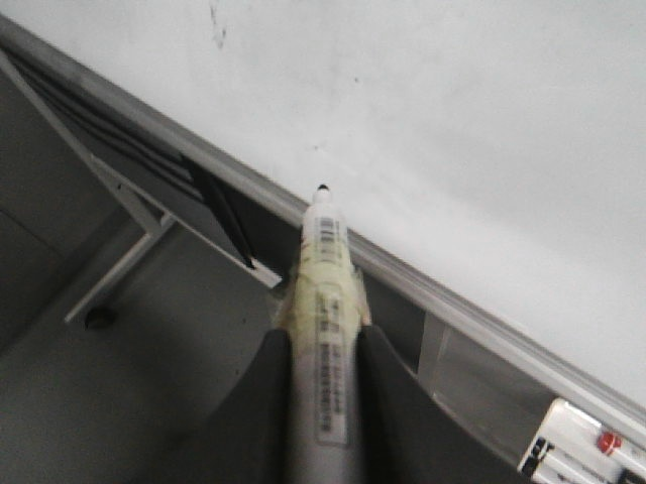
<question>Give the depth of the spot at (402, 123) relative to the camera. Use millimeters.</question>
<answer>Roughly 256 mm</answer>
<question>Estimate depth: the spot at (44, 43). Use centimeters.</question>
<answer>Roughly 42.5 cm</answer>
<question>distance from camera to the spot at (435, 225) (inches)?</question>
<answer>Roughly 10.6 in</answer>
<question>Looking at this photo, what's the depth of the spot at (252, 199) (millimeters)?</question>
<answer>Roughly 343 mm</answer>
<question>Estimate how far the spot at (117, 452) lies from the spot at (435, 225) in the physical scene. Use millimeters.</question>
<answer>Roughly 1078 mm</answer>
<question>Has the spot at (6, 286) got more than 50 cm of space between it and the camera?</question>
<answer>Yes</answer>
